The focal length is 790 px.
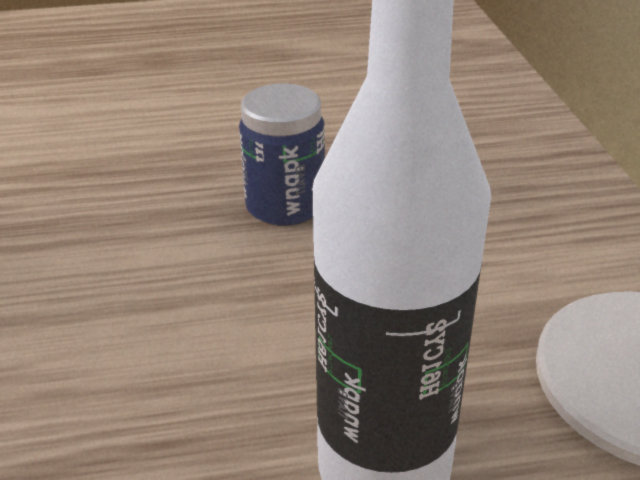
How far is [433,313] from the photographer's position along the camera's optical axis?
33.6 centimetres

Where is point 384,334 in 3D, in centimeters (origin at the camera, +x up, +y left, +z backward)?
(-4.1, -2.8, -34.1)

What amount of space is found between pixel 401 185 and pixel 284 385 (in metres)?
0.23

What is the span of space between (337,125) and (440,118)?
0.47 m

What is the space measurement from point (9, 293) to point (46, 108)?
288mm

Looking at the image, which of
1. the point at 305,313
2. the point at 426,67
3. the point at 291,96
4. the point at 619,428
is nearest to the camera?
the point at 426,67

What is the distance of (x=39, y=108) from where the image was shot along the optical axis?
79.8 cm

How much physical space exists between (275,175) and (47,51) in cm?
44.9

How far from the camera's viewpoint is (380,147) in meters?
0.30

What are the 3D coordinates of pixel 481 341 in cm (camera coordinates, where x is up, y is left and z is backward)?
(-6.8, -10.8, -52.8)

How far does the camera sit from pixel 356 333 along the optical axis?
34.7cm

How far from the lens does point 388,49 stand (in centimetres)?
28.9

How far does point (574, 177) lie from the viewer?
2.251ft

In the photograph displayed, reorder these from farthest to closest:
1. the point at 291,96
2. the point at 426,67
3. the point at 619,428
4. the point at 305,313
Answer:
the point at 291,96 → the point at 305,313 → the point at 619,428 → the point at 426,67

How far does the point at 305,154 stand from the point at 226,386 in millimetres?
189

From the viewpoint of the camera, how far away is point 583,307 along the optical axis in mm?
533

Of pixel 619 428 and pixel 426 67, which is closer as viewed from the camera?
pixel 426 67

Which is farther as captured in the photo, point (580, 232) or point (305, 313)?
point (580, 232)

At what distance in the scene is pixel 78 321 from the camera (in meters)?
0.55

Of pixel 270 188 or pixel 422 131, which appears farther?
pixel 270 188

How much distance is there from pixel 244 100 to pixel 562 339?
285 millimetres

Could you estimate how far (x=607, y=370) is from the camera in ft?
1.60

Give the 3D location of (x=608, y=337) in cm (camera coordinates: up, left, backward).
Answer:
(-6.3, -18.6, -51.0)
